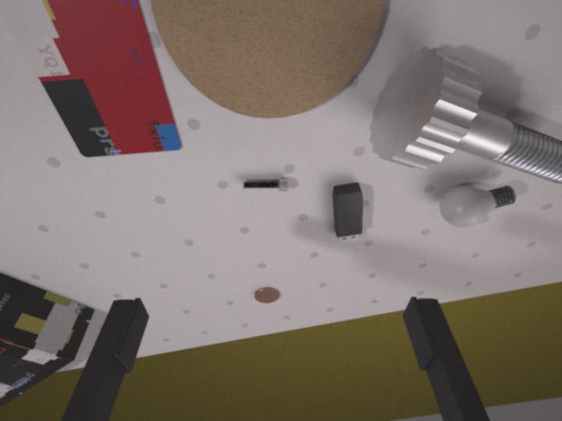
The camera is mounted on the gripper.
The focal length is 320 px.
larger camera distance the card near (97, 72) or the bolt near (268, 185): the bolt
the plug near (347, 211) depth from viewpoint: 199 millimeters
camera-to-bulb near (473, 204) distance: 185 millimeters
